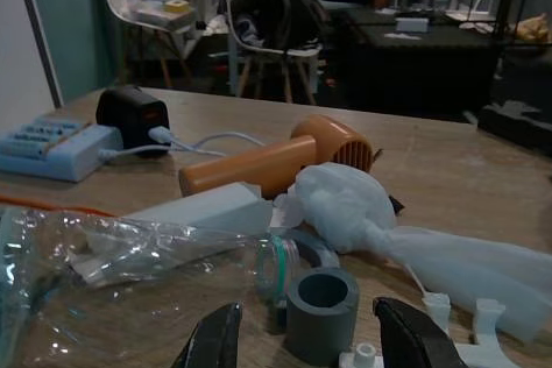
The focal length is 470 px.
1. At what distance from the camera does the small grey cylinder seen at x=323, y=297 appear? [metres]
0.200 metres
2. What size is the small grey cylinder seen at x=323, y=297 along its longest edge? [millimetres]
39 millimetres
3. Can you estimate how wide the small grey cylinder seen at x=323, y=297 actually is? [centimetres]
2.7 centimetres
